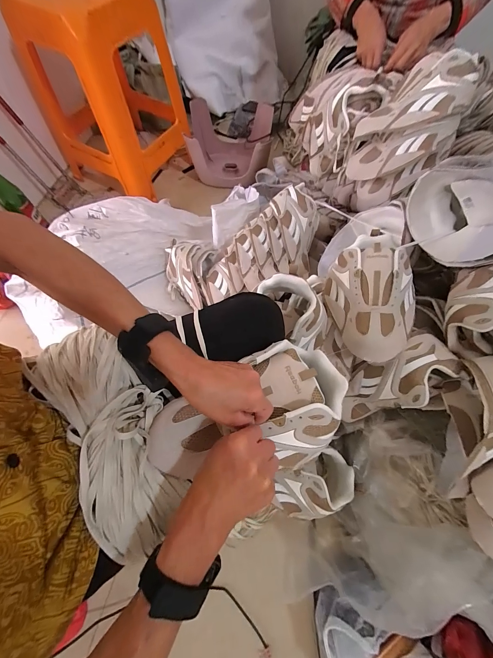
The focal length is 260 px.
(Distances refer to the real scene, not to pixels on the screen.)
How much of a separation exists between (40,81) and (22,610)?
107.6 cm

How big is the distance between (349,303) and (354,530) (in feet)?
1.51

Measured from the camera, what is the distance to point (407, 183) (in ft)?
2.15

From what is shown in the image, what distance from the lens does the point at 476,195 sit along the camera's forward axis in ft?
1.58

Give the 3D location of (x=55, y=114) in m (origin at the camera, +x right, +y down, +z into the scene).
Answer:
(-0.553, -0.618, 0.773)

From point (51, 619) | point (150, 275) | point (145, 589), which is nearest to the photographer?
point (145, 589)

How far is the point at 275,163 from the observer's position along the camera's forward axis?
907 millimetres

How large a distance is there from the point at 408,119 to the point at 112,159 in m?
0.80

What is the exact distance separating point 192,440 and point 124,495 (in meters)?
0.09

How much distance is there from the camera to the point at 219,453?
0.812 ft

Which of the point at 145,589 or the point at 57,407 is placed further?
the point at 57,407

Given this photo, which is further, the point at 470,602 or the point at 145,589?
the point at 470,602

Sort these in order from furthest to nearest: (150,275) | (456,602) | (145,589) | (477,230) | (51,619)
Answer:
(150,275)
(477,230)
(456,602)
(51,619)
(145,589)

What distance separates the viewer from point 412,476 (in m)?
0.54

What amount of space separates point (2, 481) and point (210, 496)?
176 mm

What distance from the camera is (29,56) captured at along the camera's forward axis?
26.28 inches

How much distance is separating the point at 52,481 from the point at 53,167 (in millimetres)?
1034

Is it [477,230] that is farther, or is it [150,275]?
[150,275]

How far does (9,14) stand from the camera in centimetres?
60.4

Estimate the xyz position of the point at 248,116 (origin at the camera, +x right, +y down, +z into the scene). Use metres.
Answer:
(0.006, -0.858, 1.087)

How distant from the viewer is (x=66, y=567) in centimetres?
26.8

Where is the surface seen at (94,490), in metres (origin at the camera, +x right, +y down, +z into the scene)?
(-0.164, 0.174, 0.280)

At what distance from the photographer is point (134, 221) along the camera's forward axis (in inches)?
28.58
